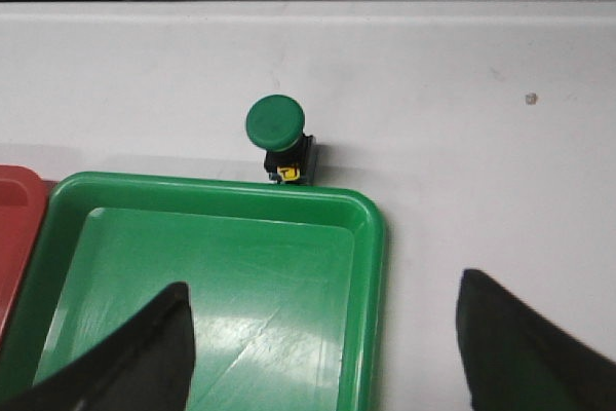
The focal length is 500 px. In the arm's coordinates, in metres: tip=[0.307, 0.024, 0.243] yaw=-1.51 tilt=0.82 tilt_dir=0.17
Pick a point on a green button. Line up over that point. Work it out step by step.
Green button: at (275, 120)
Where the gripper would land: (376, 382)
Error right in the image ≈ -0.049 m
Error up in the image ≈ 0.146 m
Image right, in the arm's axes = (cos(yaw), sin(yaw)) = (cos(-1.51), sin(-1.51)) = (0.061, -0.998)
Image up, in the arm's axes = (-sin(yaw), cos(yaw)) = (0.998, 0.061)
Move = error right × image right + error up × image up = -0.049 × (0.061, -0.998) + 0.146 × (0.998, 0.061) = (0.143, 0.058) m
Target = tip + move = (0.307, 0.024) + (0.143, 0.058) = (0.450, 0.082) m
Distance to move = √(0.143² + 0.058²) = 0.154 m
Lined up to begin with (within 0.02 m)? 0.154 ≥ 0.02, so no
